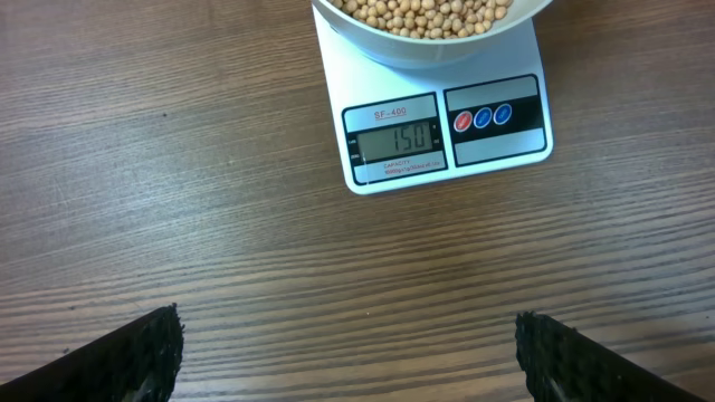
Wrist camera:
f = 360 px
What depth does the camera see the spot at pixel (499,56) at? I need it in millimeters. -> I'd estimate 255 mm.
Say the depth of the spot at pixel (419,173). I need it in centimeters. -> Its depth is about 25.9 cm.
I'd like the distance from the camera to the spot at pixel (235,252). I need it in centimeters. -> 27.4 cm.
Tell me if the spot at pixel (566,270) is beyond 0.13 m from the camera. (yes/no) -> Yes.
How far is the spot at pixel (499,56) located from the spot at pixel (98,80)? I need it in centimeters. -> It's about 30.4 cm.
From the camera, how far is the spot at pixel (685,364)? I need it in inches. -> Around 10.5 in.
